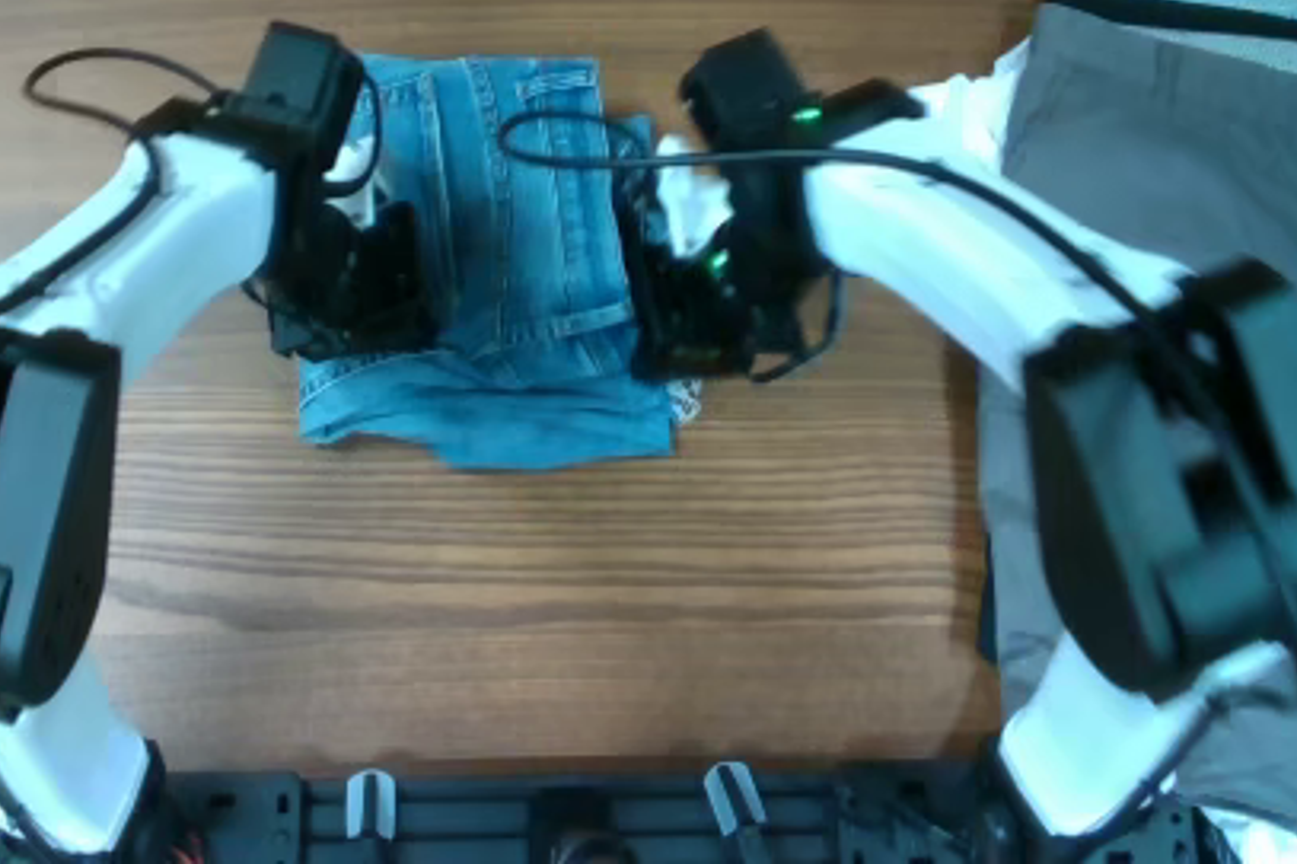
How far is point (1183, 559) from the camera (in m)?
0.477
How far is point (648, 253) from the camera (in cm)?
80.9
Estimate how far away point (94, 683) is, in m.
0.609
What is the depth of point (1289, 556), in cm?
47.9
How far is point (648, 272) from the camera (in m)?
0.802
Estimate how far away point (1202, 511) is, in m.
0.485
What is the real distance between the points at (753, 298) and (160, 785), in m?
0.389
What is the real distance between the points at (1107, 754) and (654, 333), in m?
0.304
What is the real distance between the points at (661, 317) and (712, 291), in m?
0.031
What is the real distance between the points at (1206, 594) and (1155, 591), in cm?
1.7
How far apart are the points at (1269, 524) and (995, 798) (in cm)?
28.3
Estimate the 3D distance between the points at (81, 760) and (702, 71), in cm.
44.8
